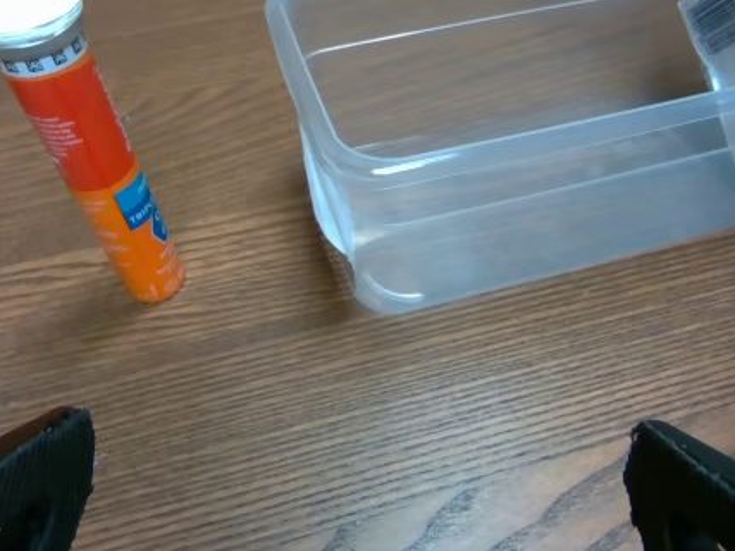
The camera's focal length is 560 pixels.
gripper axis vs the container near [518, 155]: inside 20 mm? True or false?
False
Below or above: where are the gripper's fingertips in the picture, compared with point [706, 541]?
Above
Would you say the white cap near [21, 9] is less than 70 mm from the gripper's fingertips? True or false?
False
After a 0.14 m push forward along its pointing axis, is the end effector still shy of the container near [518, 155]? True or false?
False
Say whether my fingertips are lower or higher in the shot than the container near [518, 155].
Lower
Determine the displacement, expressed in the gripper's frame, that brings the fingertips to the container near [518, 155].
Right: 50 mm, then up: 20 mm, then forward: 96 mm
